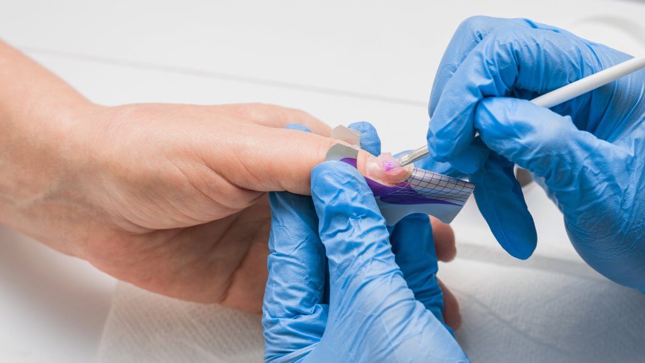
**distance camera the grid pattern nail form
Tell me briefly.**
Close to 11.2 in.

